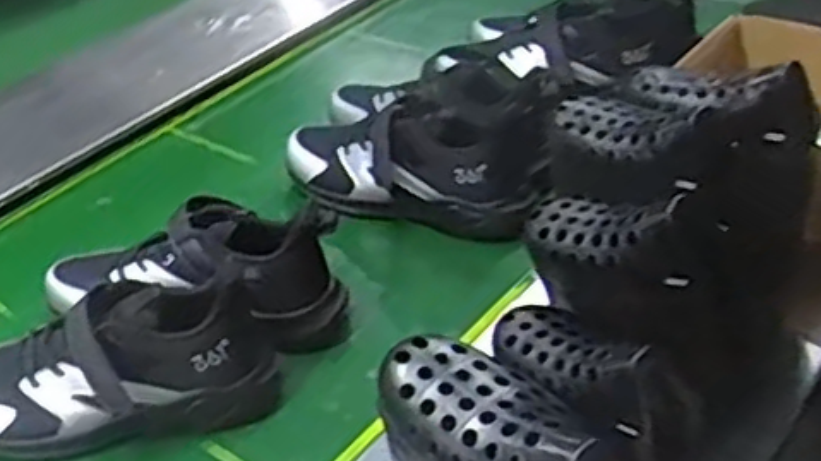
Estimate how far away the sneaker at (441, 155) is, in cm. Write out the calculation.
Opposite edges: (285, 145), (558, 103)
True size across the line of sight ≈ 28.0 cm
Size in pixels = √((558 - 285)² + (145 - 103)²) = 276 px
Focal length ≈ 1000 px
Distance = focal length · true size / size in pixels = 1000 · 28.0 / 276 = 101.4 cm
